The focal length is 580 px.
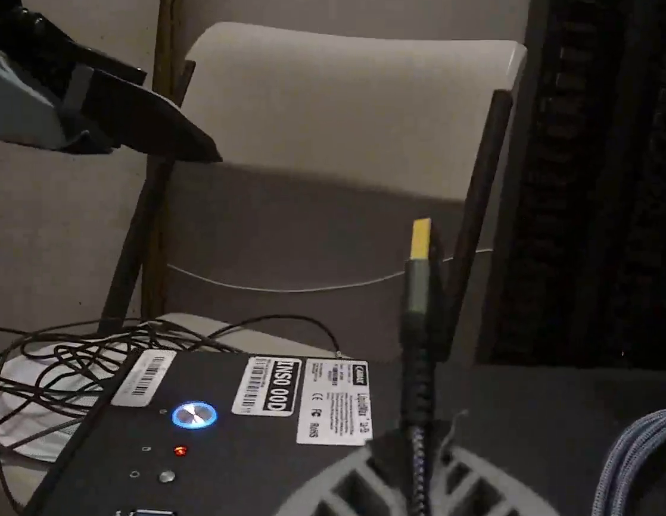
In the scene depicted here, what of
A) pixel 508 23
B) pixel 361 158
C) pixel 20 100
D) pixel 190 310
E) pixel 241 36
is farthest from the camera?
pixel 190 310

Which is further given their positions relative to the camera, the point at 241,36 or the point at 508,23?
the point at 508,23

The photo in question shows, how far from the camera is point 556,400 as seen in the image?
10.36 inches

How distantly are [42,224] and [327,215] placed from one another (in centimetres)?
48.1

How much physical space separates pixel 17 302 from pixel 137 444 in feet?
2.739

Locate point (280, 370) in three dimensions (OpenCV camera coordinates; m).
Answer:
(-0.026, 0.053, 0.278)

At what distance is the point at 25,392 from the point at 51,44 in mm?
434

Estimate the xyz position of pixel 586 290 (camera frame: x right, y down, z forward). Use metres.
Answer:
(0.457, 0.053, 1.003)

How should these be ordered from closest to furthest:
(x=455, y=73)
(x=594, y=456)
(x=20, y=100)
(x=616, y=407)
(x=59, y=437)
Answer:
(x=20, y=100)
(x=594, y=456)
(x=616, y=407)
(x=59, y=437)
(x=455, y=73)

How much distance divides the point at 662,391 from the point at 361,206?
2.847 feet

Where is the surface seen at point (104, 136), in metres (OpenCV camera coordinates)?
(-0.066, -0.035, 0.171)

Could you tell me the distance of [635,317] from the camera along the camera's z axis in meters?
1.031

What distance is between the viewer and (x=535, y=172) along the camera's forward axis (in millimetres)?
973

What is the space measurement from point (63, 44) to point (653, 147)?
37.30 inches

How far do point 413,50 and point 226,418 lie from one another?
639mm

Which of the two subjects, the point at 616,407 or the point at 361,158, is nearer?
the point at 616,407

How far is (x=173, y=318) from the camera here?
2.921 feet

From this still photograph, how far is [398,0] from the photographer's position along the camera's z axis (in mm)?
996

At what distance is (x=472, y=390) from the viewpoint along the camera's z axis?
26.9cm

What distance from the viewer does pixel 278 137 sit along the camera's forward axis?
2.686ft

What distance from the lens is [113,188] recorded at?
0.912 metres

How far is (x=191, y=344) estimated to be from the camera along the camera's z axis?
0.810 metres

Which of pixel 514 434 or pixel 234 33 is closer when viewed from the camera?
pixel 514 434
